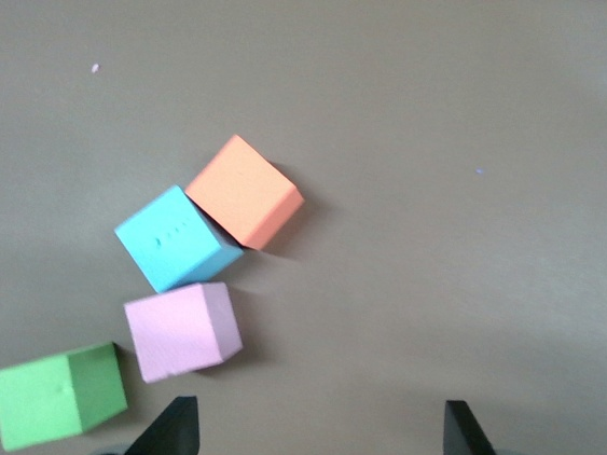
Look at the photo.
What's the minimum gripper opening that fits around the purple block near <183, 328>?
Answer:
8 centimetres
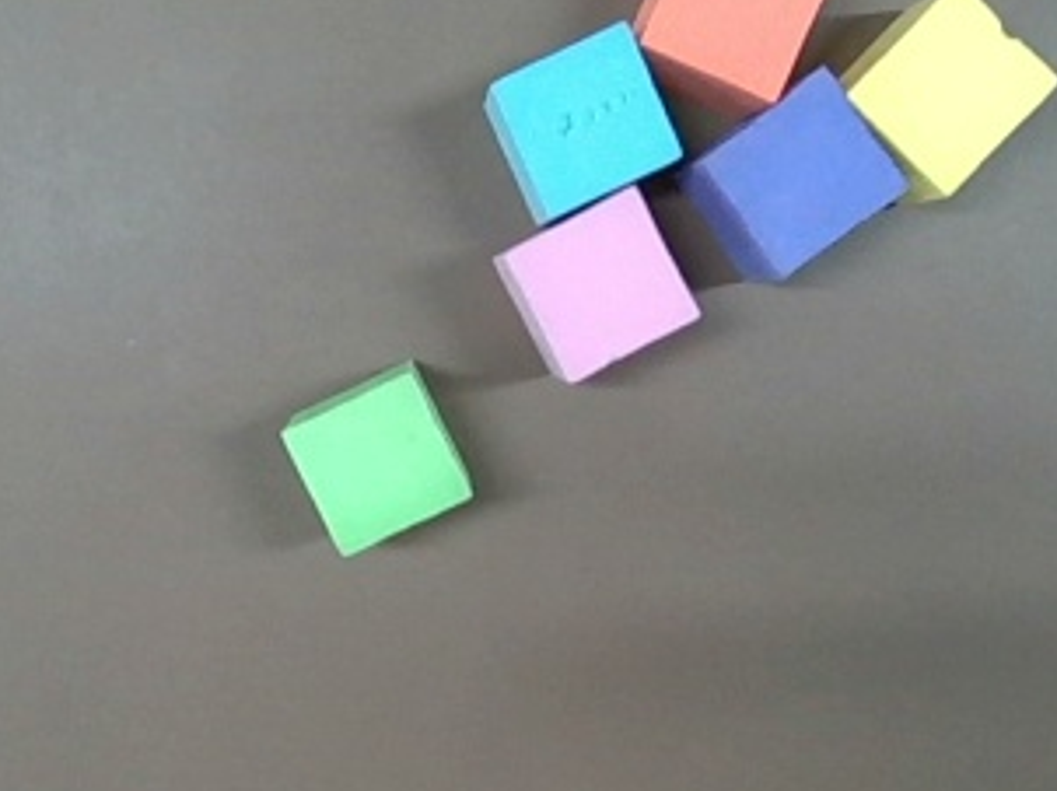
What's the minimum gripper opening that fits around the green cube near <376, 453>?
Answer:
6 centimetres
